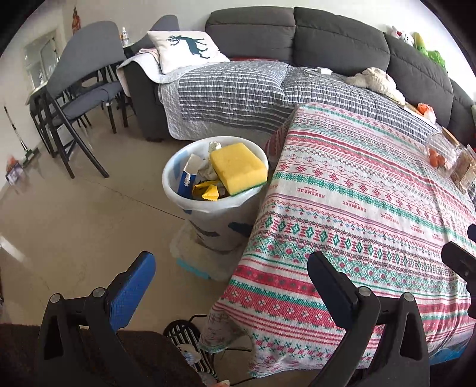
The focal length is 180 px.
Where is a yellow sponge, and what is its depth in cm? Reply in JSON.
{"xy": [240, 171], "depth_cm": 24.9}
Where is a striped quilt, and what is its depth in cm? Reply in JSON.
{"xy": [354, 191], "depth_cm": 24.5}
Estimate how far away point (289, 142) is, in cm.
34.2
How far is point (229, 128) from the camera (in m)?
0.685
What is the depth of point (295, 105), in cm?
50.6
